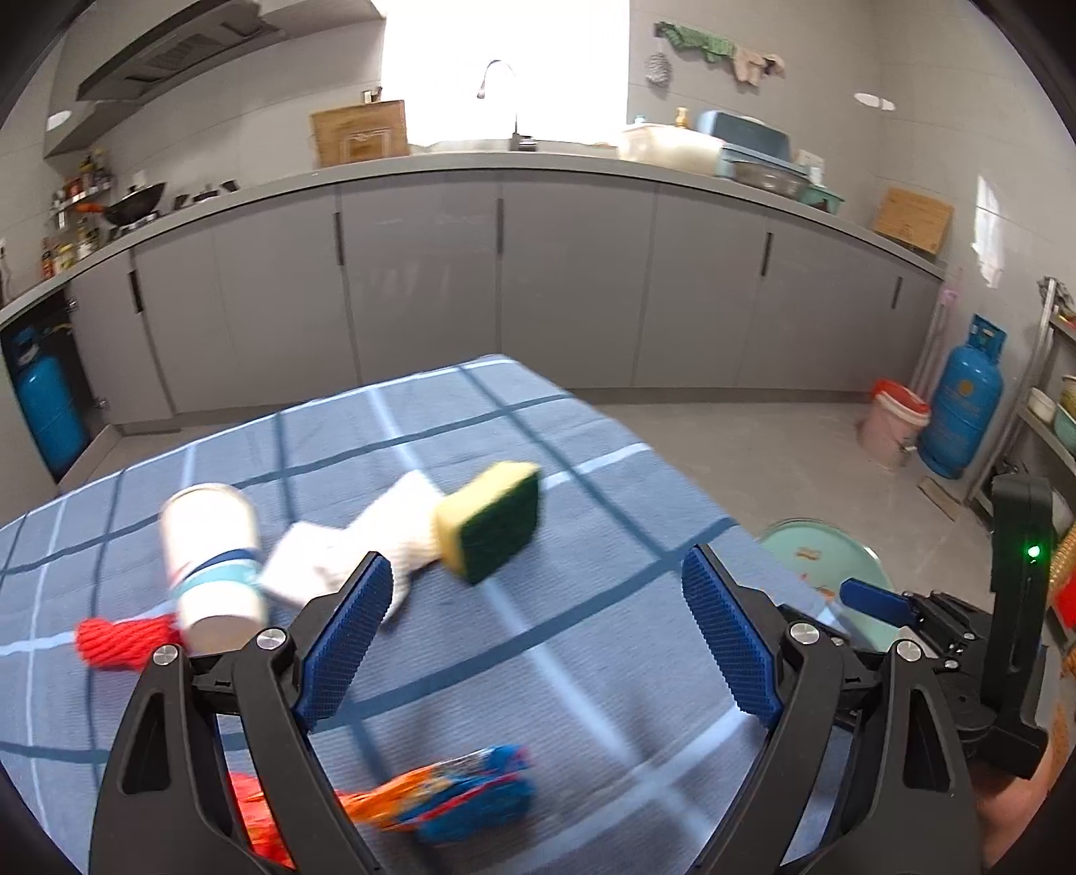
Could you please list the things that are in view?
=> In view are a sponge, a white cup, a crumpled white cloth or tissue, a red bundle, a colourful wrapper, a tablecloth, grippers, cabinets, a faucet, cutting boards, a wok, blue gas cylinders and a bucket.
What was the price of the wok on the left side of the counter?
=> The photo cannot tell.
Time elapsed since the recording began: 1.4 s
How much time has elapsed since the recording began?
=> The elapsed time is 1.4 s.
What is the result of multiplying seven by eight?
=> Fifty-six.
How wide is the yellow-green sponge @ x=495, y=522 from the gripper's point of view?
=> 72 millimetres.
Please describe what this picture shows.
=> The picture shows a kitchen with grey cabinets, seen from behind a black gripper with blue pads that is above a cloth-covered table holding several small items.
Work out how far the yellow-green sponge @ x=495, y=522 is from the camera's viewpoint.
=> 225 millimetres.
